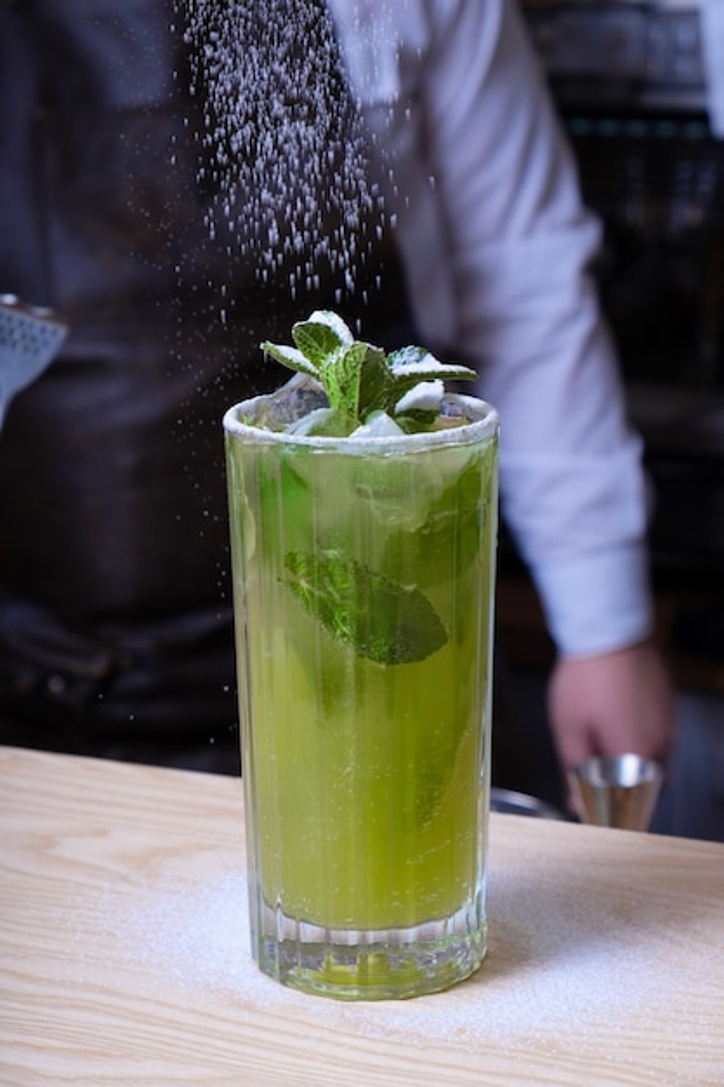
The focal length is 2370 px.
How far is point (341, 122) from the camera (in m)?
0.82
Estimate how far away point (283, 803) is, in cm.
68.2
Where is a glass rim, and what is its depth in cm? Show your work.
Pixel: (375, 445)
Edge pixels: (226, 431), (497, 428)
Size in the image = √((497 - 226)² + (431 - 428)²) = 271 px
Physical size ≈ 7.4 cm
Distance = focal length × physical size / size in the image = 2370 × 7.4 / 271 = 64.7 cm
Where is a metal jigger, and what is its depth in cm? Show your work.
Pixel: (617, 790)
Edge pixels: (572, 787), (657, 794)
Size in the image = √((657 - 572)² + (794 - 787)²) = 85 px
Physical size ≈ 3.3 cm
Distance = focal length × physical size / size in the image = 2370 × 3.3 / 85 = 92.0 cm
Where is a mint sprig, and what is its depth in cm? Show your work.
Pixel: (367, 375)
Edge pixels: (266, 341), (440, 401)
Size in the image = √((440 - 266)² + (401 - 341)²) = 184 px
Physical size ≈ 5.1 cm
Distance = focal length × physical size / size in the image = 2370 × 5.1 / 184 = 65.7 cm
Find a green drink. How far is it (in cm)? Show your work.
Pixel: (365, 695)
Edge pixels: (360, 434), (370, 997)
Size in the image = √((370 - 360)² + (997 - 434)²) = 563 px
Physical size ≈ 15.9 cm
Distance = focal length × physical size / size in the image = 2370 × 15.9 / 563 = 66.9 cm
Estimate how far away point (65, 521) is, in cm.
110.3
